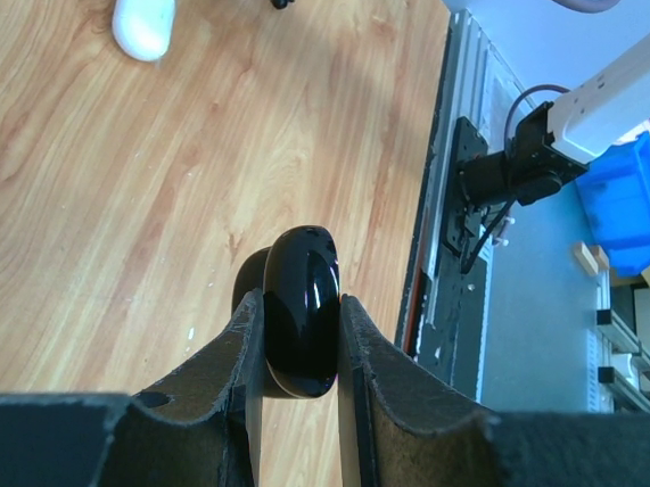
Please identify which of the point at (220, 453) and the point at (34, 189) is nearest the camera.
the point at (220, 453)
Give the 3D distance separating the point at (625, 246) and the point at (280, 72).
79.7 cm
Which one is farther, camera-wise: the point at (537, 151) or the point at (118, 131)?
the point at (537, 151)
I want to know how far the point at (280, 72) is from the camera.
44.8 cm
